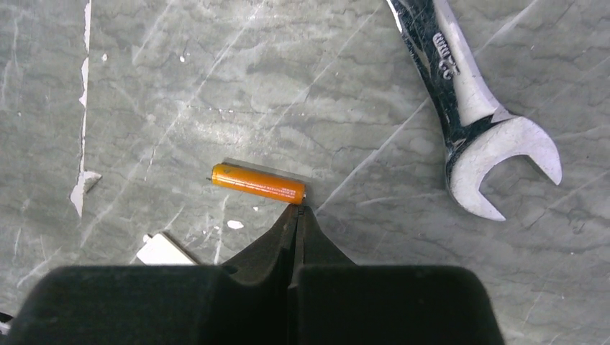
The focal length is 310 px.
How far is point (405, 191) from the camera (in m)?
0.142
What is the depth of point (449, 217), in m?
0.144
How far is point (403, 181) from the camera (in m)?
0.141
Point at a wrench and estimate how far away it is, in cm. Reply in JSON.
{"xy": [488, 134], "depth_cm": 12.0}
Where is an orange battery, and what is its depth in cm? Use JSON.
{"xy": [240, 179], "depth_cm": 14.3}
